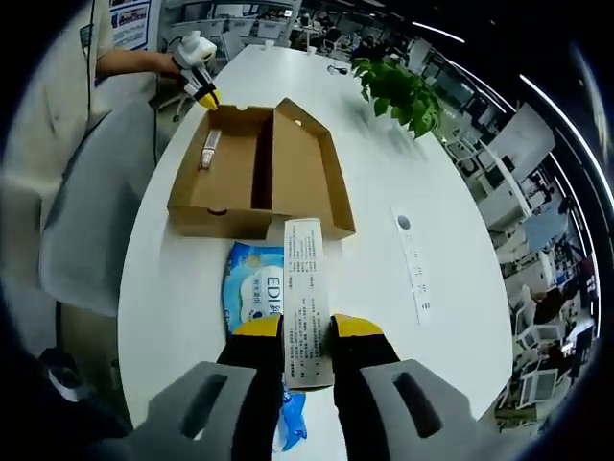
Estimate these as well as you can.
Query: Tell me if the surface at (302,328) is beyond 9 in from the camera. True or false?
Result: False
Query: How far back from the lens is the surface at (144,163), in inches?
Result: 13.4 in
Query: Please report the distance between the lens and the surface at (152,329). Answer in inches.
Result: 8.3 in
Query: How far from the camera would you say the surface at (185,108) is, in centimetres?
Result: 156.5 cm
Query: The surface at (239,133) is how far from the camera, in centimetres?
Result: 44.7 cm
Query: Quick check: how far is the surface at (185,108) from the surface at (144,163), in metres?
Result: 1.873 m
